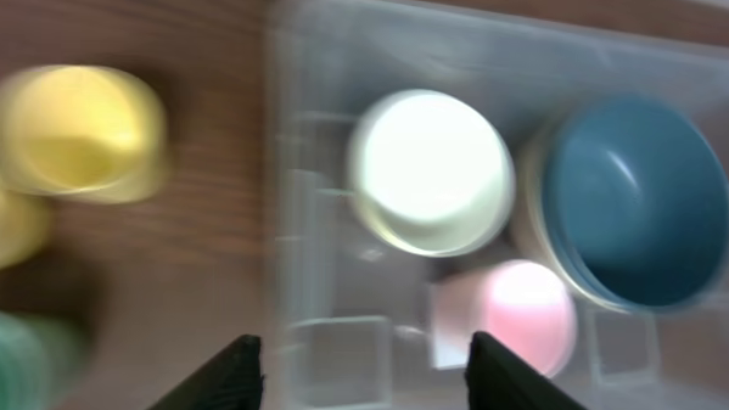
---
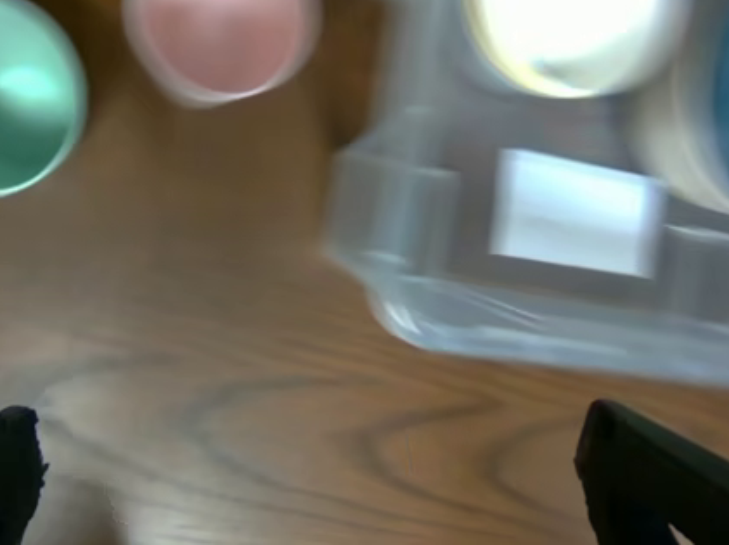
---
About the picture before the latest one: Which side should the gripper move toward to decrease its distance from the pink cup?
Right.

